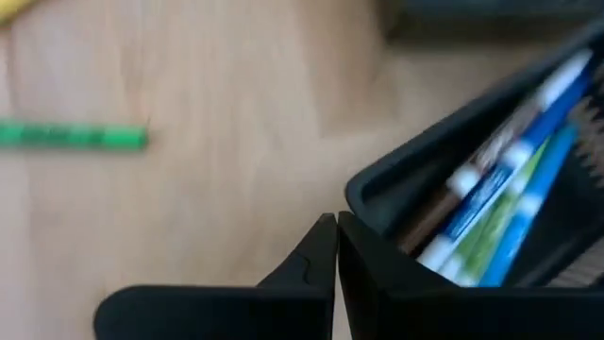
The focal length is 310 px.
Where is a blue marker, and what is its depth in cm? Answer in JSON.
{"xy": [529, 204], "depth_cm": 14.9}
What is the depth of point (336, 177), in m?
0.159
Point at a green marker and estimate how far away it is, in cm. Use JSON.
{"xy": [22, 133], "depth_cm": 14.2}
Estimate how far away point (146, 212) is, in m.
0.145
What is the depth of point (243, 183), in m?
0.153
